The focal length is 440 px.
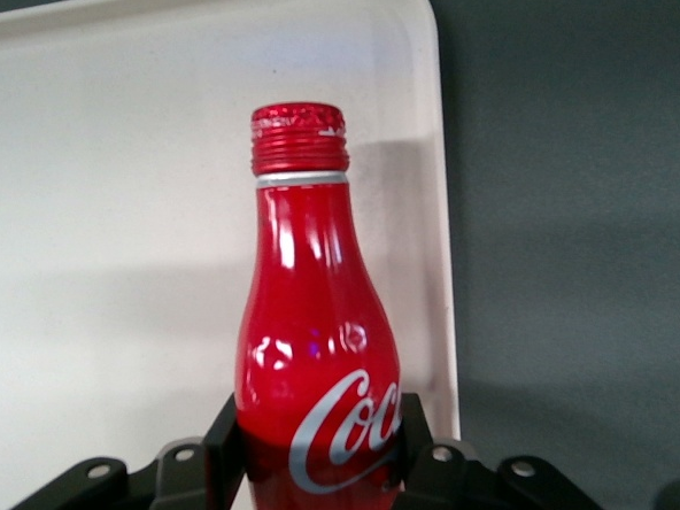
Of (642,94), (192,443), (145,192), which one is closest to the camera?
(192,443)

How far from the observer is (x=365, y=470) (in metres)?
0.12

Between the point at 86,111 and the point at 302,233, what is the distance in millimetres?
153

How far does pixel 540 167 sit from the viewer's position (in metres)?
0.17

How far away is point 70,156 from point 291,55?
0.12 metres

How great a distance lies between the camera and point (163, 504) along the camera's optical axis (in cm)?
8.2

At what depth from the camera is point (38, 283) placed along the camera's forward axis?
0.22 meters

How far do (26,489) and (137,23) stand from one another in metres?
0.24

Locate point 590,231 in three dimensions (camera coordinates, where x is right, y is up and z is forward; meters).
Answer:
(0.100, 0.009, 0.173)

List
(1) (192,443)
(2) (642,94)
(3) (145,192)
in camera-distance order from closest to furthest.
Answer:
(1) (192,443) → (2) (642,94) → (3) (145,192)

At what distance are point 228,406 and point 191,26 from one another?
0.532 feet

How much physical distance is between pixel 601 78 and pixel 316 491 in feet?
0.58

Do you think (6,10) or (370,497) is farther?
(6,10)

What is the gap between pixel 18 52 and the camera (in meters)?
0.21

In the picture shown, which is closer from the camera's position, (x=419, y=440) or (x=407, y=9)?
(x=419, y=440)

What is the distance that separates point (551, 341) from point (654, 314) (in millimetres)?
40

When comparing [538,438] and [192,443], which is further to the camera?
[538,438]

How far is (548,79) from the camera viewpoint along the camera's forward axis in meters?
0.17

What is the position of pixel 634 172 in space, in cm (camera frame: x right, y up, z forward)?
(11.4, 3.2, 16.9)

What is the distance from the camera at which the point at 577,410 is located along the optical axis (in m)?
0.18

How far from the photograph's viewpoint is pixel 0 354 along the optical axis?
0.23m

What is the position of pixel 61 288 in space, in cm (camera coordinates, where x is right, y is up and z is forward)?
(-13.7, -1.7, 21.8)

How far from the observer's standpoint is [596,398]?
17.7cm
